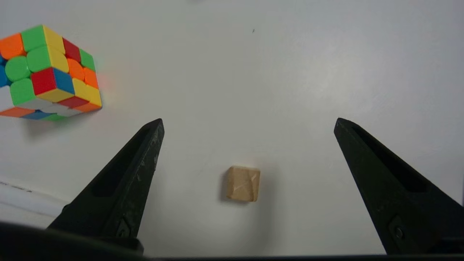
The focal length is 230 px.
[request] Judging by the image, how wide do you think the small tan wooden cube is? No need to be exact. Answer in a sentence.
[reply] In reality, the small tan wooden cube is 3 cm wide.
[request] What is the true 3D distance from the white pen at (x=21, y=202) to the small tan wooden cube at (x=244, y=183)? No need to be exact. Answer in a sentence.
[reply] The distance of the white pen from the small tan wooden cube is about 23 cm.
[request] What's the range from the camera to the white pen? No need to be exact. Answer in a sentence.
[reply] The camera sees the white pen at a depth of 24 cm.
